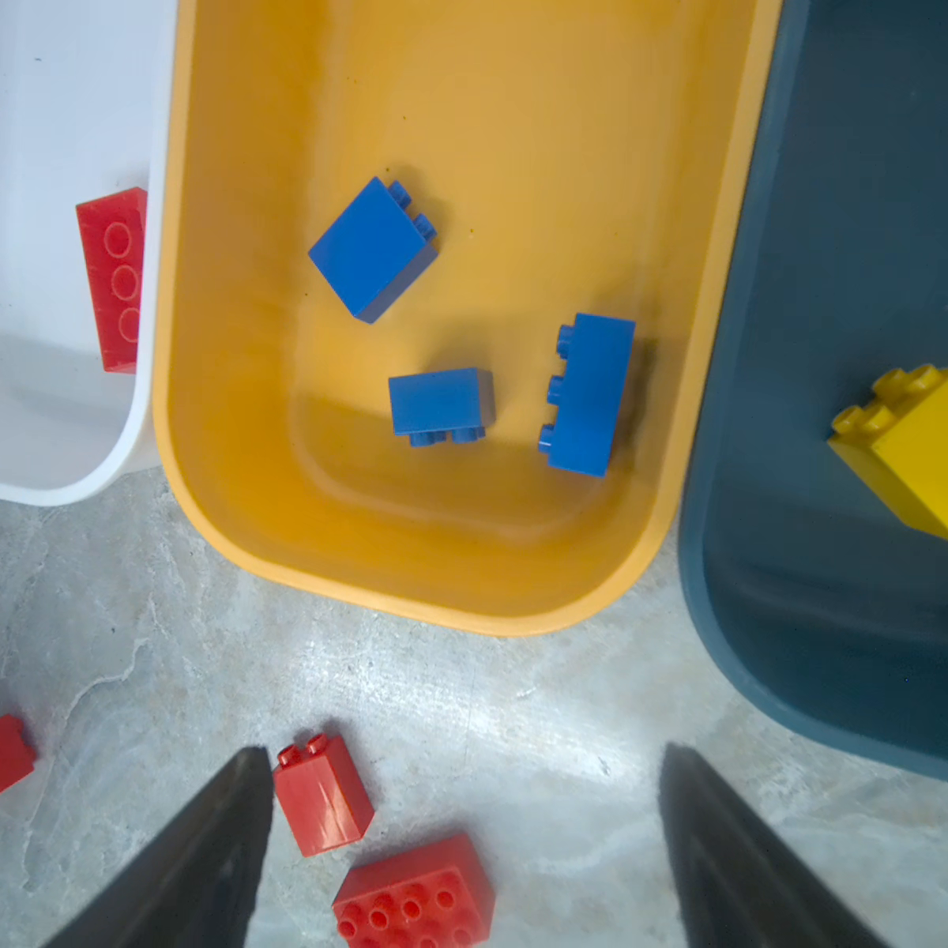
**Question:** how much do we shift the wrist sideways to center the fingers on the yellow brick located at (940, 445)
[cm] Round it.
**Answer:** 14 centimetres right

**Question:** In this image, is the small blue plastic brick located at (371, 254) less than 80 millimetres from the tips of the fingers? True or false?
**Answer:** false

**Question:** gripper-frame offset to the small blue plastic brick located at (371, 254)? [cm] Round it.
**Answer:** 3 centimetres left, 7 centimetres up and 15 centimetres forward

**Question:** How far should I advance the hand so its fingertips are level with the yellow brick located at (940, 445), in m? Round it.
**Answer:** ~0.08 metres

